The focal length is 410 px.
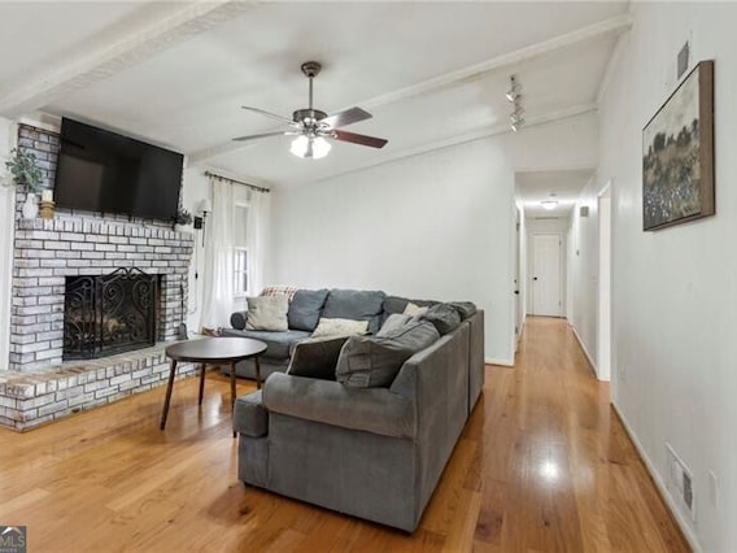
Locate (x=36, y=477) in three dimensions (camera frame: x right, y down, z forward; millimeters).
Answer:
(-1871, 1131, 2282)

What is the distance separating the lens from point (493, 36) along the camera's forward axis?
10.0 ft

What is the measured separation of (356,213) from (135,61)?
3.59 m

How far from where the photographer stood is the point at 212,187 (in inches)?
206

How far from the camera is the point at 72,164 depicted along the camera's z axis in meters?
3.51

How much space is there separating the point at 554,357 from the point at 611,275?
2122 mm

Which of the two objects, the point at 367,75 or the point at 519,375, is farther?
the point at 519,375

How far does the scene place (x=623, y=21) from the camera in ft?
9.91

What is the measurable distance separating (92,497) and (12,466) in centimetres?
76

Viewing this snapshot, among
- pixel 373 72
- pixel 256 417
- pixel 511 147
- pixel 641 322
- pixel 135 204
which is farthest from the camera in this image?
pixel 511 147

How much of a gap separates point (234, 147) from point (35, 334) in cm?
255

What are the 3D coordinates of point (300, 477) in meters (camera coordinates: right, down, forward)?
(-0.34, 1.01, 2.06)

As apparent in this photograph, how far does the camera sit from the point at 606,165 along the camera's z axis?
4.15 m

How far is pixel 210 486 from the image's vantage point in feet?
7.33

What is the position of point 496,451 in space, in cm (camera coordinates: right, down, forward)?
(85, 116, 275)

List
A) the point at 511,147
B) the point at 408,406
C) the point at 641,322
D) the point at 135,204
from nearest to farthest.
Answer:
the point at 408,406, the point at 641,322, the point at 135,204, the point at 511,147

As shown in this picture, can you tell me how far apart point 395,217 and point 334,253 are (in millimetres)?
1078

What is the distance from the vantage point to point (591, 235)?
528cm

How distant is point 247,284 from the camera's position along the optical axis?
5.94 meters

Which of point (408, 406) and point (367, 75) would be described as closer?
point (408, 406)

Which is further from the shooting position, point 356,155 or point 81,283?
point 356,155

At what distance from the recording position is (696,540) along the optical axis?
5.87 feet

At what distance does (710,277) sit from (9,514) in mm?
3349
